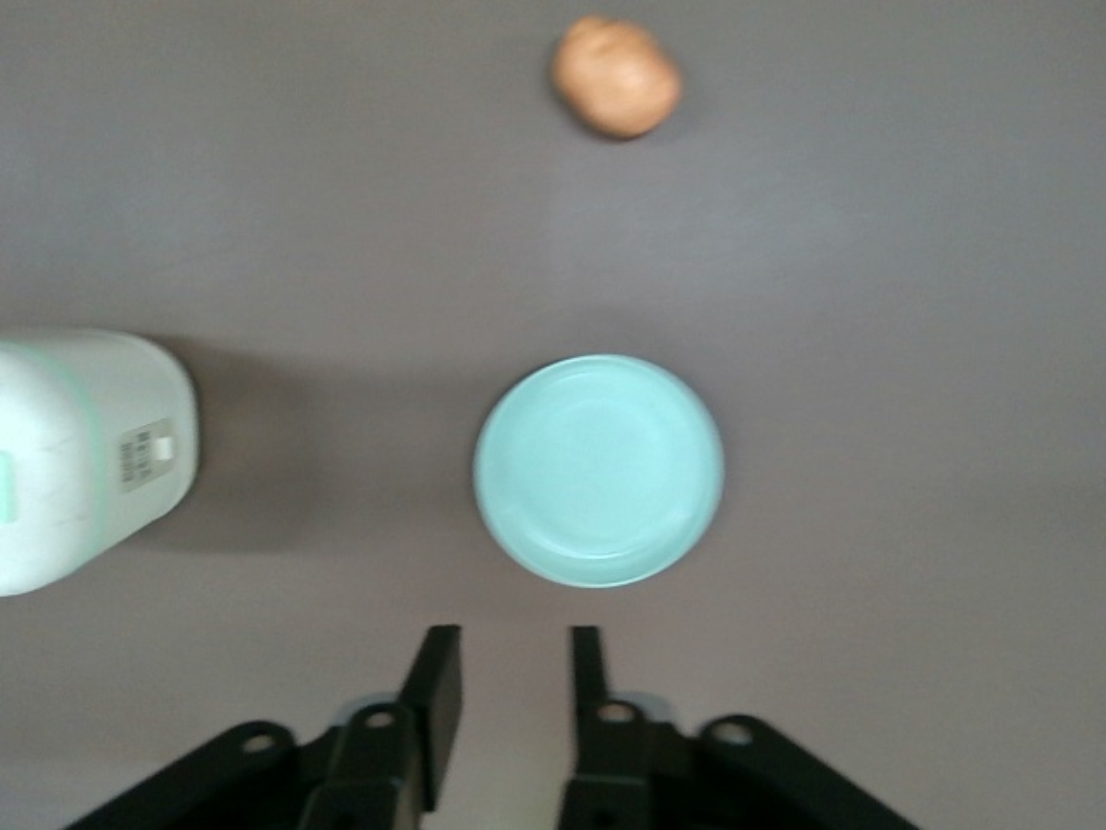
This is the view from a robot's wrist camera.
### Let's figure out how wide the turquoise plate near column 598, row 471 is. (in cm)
20.7 cm

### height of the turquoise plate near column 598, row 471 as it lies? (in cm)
2.4 cm

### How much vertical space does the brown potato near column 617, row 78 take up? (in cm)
5.4 cm

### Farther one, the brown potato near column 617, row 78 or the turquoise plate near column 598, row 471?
the turquoise plate

